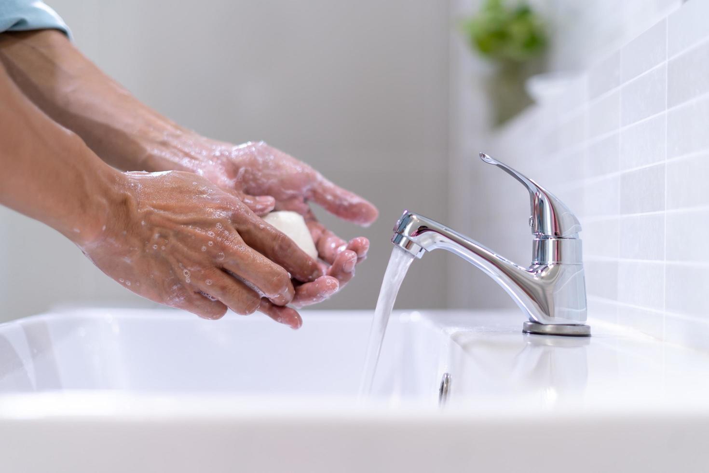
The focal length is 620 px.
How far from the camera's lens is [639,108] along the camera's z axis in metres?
0.68

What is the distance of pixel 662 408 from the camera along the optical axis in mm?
338

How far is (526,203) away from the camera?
3.64ft

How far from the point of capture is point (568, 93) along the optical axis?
90cm

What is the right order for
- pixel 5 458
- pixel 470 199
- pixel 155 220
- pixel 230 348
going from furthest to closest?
1. pixel 470 199
2. pixel 230 348
3. pixel 155 220
4. pixel 5 458

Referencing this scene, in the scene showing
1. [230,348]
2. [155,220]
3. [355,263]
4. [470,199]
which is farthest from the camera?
[470,199]

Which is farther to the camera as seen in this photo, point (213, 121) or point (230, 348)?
point (213, 121)

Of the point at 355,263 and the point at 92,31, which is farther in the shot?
the point at 92,31

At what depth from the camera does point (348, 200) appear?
79 cm

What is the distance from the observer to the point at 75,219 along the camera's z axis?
1.68 feet

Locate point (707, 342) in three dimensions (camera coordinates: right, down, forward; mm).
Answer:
(308, 93, 544)

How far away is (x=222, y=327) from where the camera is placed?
874 millimetres

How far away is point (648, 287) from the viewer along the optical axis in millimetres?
652

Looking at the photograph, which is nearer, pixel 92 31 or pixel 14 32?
pixel 14 32

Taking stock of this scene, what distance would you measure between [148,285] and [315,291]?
170mm

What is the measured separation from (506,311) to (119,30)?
4.36ft

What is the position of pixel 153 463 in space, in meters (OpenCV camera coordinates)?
(-0.10, 0.12, 0.32)

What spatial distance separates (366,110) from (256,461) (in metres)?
1.55

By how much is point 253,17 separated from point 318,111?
0.32 meters

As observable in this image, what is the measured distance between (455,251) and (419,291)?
3.86 ft

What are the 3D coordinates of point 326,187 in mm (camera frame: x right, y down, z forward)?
(-36, -62, 801)

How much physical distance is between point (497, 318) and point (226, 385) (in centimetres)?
37

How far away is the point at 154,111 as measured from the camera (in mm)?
834
